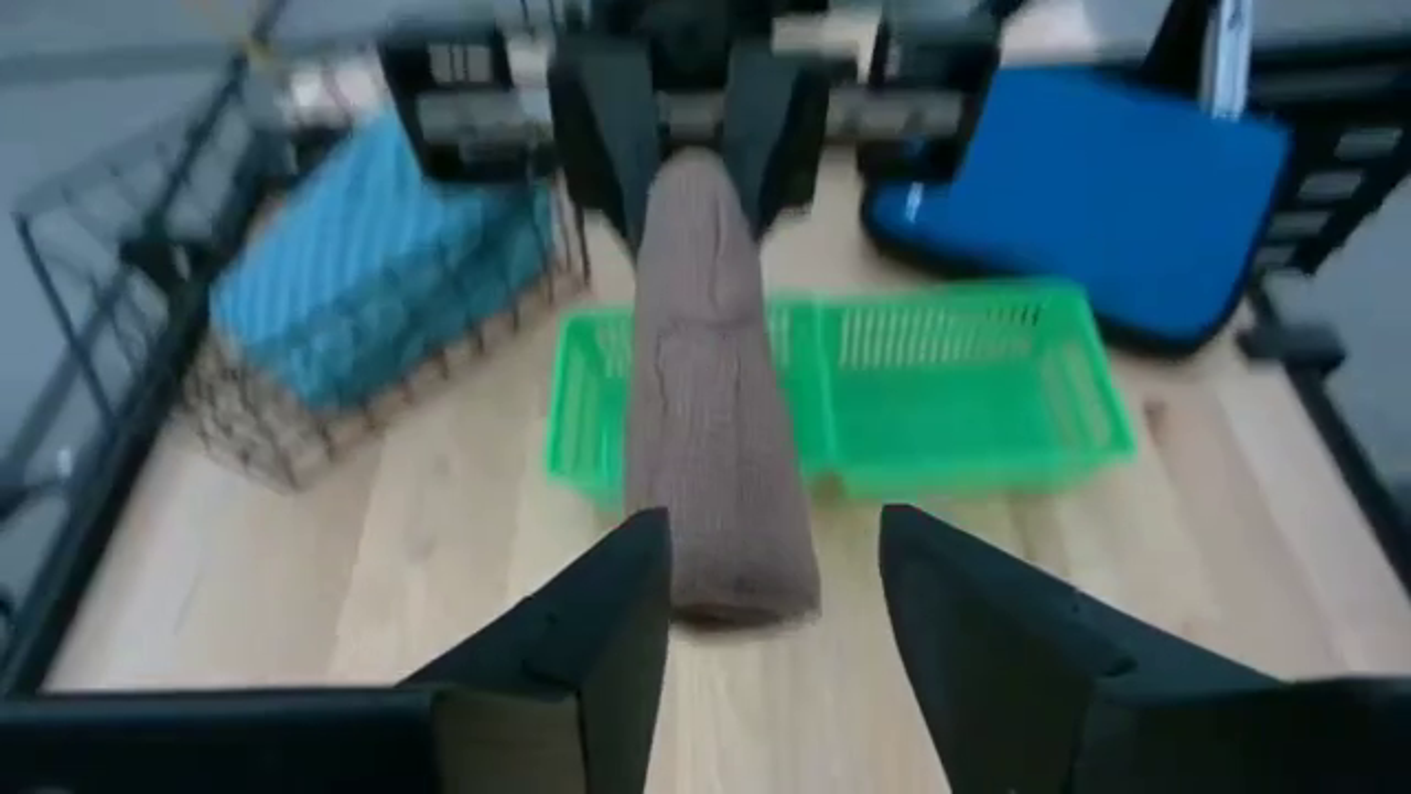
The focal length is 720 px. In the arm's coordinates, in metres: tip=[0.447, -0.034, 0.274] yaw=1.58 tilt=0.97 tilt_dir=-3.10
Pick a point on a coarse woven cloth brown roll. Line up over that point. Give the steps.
Coarse woven cloth brown roll: at (713, 455)
Where the gripper would land: (775, 569)
Gap right in the picture ≈ -0.010 m
Gap up in the picture ≈ 0.020 m
Picture right, in the arm's axes = (cos(yaw), sin(yaw)) = (cos(1.58), sin(1.58)) = (-0.009, 1.000)
Picture up, in the arm's axes = (-sin(yaw), cos(yaw)) = (-1.000, -0.009)
Move = gap right * picture right + gap up * picture up = -0.010 * (-0.009, 1.000) + 0.020 * (-1.000, -0.009) = (-0.020, -0.010) m
New position = tip + move = (0.447, -0.034) + (-0.020, -0.010) = (0.427, -0.044) m
Distance to move = sqrt((-0.020)^2 + (-0.010)^2) = 0.022 m
Lined up to begin with (within 0.02 m)? 0.022 >= 0.02, so no
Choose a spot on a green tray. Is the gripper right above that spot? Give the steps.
Green tray: at (953, 395)
Where the gripper would land: (775, 569)
Gap right in the picture ≈ 0.125 m
Gap up in the picture ≈ 0.214 m
Picture right, in the arm's axes = (cos(yaw), sin(yaw)) = (cos(1.58), sin(1.58)) = (-0.009, 1.000)
Picture up, in the arm's axes = (-sin(yaw), cos(yaw)) = (-1.000, -0.009)
Move = gap right * picture right + gap up * picture up = 0.125 * (-0.009, 1.000) + 0.214 * (-1.000, -0.009) = (-0.215, 0.123) m
New position = tip + move = (0.447, -0.034) + (-0.215, 0.123) = (0.232, 0.089) m
Distance to move = sqrt((-0.215)^2 + 0.123^2) = 0.248 m
Lined up (within 0.02 m)? 0.248 >= 0.02, so no
